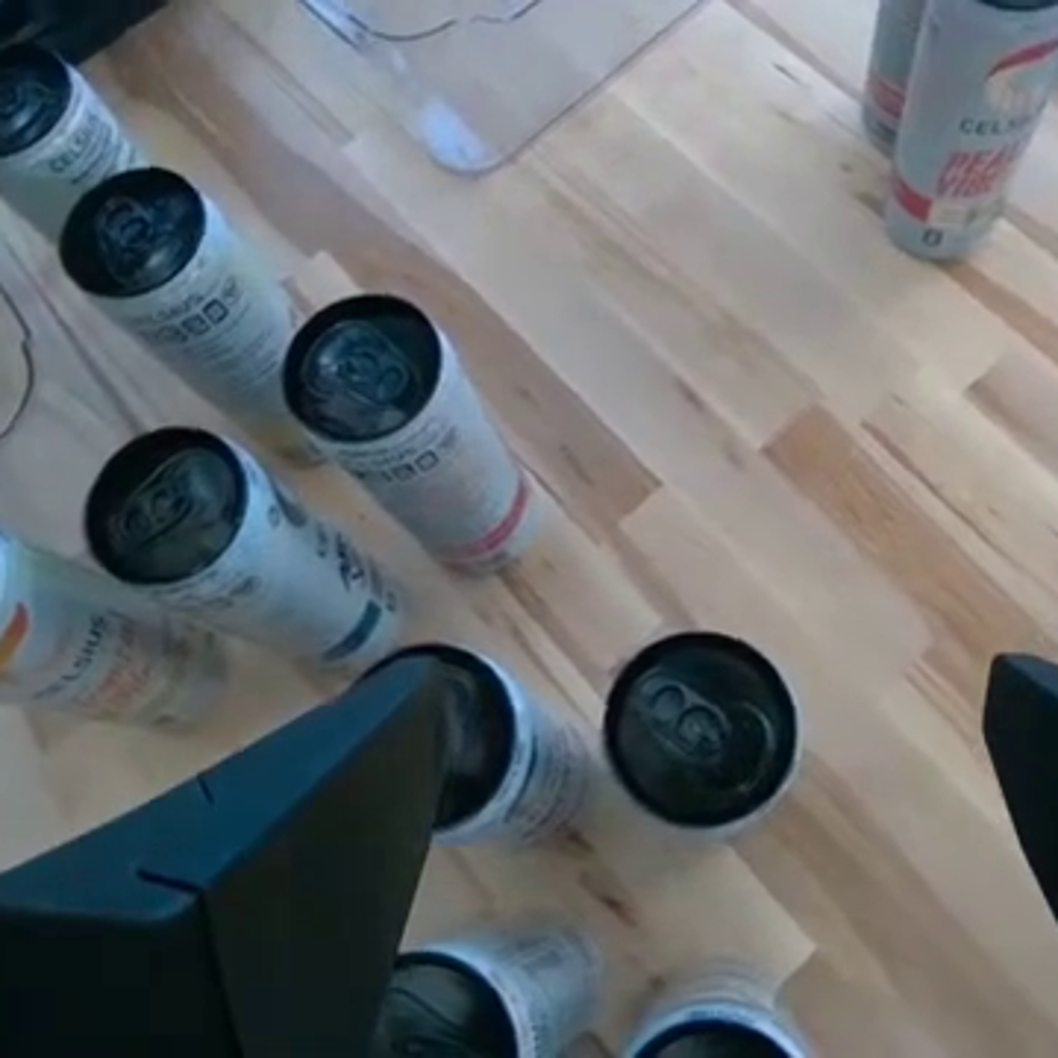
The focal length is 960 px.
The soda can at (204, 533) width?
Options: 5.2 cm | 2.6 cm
5.2 cm
